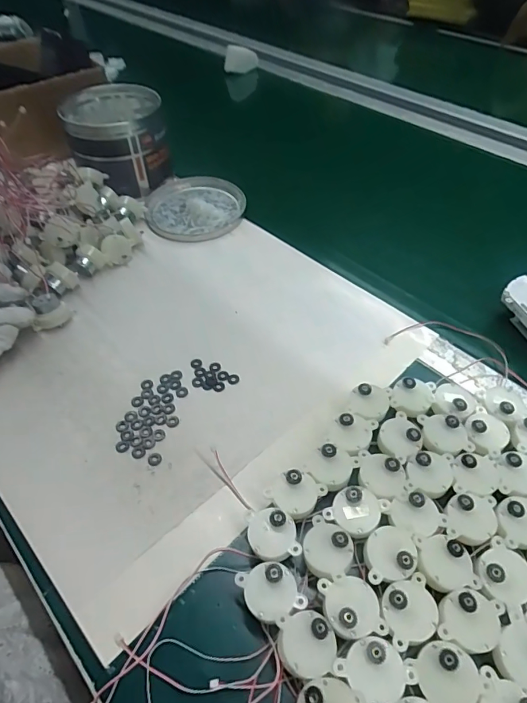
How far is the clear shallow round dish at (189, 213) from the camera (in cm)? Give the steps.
Edges: (145, 207), (246, 207)
Actual size ≈ 13.4 cm
Apparent size = 246 - 145 = 101 px
Focal length ≈ 430 px
Depth = focal length × actual size / apparent size = 430 × 13.4 / 101 = 57.0 cm
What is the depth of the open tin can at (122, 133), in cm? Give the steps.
Edges: (67, 140), (168, 141)
Actual size ≈ 13.6 cm
Apparent size = √((168 - 67)² + (141 - 140)²) = 101 px
Depth = focal length × actual size / apparent size = 430 × 13.6 / 101 = 57.9 cm
